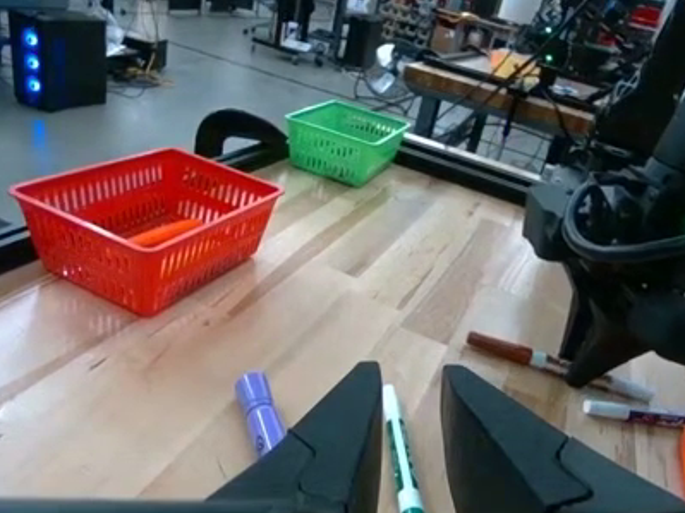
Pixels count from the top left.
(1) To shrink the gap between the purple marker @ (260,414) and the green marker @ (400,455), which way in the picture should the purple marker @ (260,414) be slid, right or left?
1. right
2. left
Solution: 1.
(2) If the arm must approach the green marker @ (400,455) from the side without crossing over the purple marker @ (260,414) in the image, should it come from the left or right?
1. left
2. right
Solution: 2.
